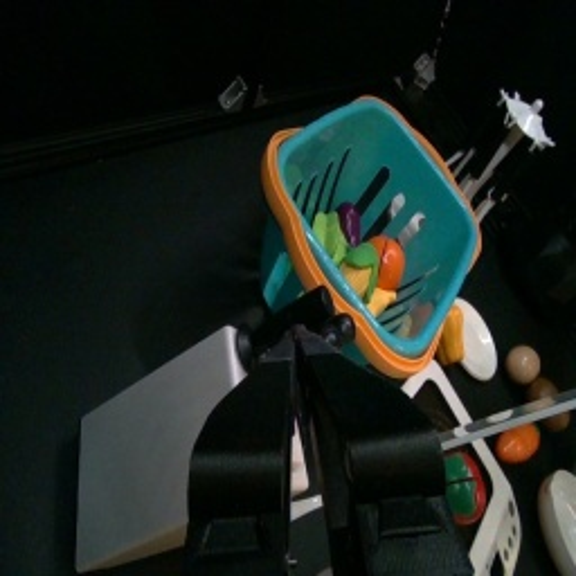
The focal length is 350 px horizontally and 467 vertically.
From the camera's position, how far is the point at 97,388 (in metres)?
0.36

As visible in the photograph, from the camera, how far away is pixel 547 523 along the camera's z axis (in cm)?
46.9

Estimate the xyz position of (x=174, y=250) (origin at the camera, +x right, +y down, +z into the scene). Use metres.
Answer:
(-0.150, -0.039, 0.464)

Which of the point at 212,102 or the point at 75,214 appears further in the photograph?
the point at 212,102

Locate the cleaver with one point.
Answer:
(169,442)

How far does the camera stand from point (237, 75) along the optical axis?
1.857 feet

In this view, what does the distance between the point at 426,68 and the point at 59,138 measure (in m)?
1.02

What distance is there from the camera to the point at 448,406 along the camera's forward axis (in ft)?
1.56

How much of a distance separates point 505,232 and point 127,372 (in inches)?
33.83

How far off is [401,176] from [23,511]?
0.53 metres

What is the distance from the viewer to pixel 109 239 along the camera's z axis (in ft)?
1.42

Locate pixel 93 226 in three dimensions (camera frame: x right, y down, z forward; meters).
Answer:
(-0.240, -0.060, 0.431)

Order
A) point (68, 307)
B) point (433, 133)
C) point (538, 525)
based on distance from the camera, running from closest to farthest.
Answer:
point (68, 307)
point (538, 525)
point (433, 133)

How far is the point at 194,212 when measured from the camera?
1.648 ft

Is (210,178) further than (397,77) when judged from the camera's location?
No

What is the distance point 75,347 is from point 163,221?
16.6 cm

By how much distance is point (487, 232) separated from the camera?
827 millimetres

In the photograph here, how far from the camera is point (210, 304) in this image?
454mm
